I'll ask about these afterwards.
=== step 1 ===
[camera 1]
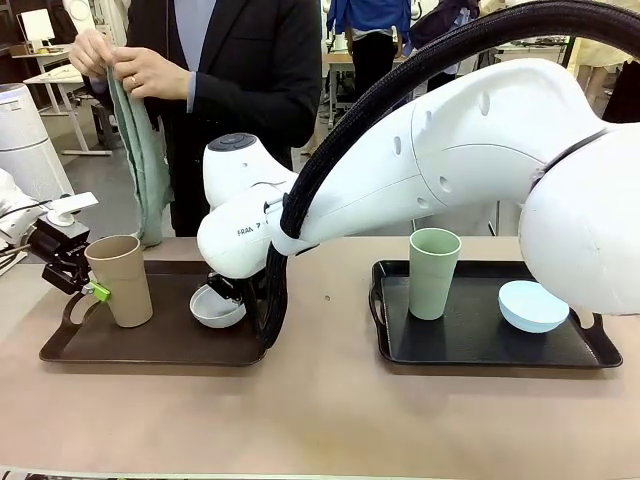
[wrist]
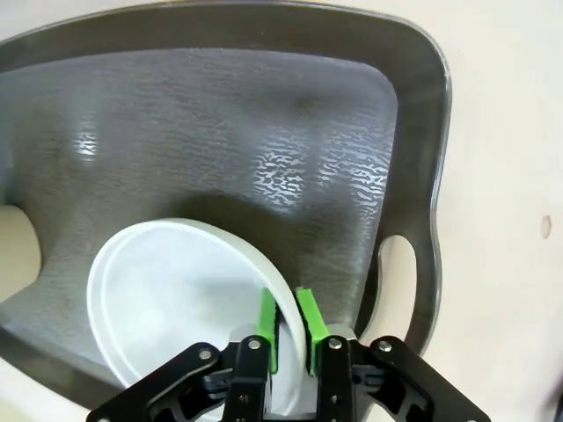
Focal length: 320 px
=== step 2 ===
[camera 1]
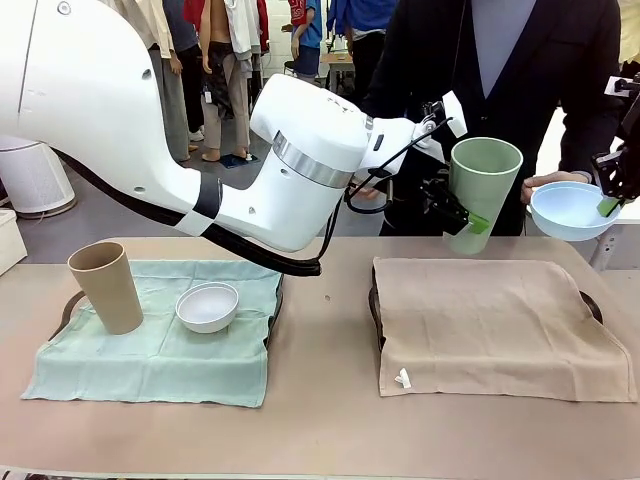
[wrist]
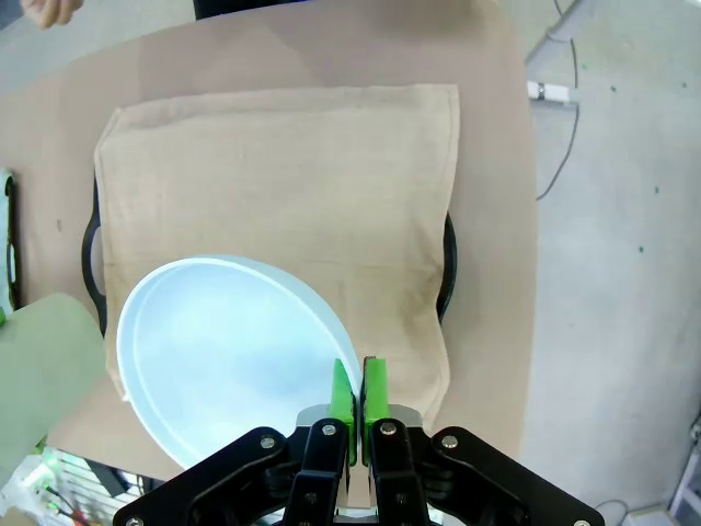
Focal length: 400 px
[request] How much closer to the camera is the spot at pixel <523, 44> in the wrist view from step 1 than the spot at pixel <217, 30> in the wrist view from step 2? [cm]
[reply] 25.3 cm
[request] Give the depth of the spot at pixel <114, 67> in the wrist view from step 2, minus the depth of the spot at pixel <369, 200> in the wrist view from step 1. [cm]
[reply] 23.9 cm
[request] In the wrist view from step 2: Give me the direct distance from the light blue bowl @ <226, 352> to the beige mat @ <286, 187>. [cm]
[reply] 26.2 cm
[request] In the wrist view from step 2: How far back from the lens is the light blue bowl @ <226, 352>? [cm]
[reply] 16.1 cm
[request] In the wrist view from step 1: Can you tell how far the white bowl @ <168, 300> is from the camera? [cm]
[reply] 16.4 cm
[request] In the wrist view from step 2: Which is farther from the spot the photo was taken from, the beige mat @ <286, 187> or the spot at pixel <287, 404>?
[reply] the beige mat @ <286, 187>
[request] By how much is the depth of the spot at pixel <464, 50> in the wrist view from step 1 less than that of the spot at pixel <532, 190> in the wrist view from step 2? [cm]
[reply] 23.5 cm
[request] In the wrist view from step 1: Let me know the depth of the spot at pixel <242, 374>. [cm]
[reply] 9.0 cm
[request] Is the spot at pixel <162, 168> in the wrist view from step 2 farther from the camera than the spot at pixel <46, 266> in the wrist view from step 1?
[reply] yes
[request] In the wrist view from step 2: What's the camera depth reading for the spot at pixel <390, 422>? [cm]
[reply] 10.9 cm
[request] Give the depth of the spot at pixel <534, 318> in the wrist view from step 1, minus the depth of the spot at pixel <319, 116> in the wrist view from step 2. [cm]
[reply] -21.3 cm
